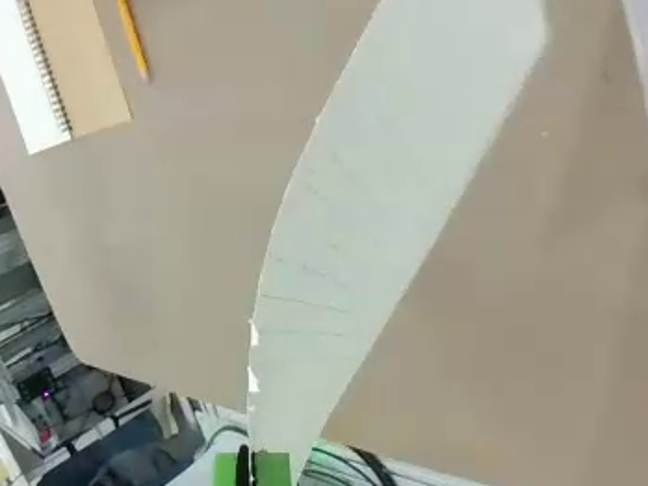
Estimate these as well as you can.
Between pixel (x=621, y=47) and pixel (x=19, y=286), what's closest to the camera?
pixel (x=621, y=47)

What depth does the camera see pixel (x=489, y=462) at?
19.0 inches

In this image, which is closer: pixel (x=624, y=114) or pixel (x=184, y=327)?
pixel (x=624, y=114)

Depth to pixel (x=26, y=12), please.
26.6 inches

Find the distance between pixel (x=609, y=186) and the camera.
13.4 inches

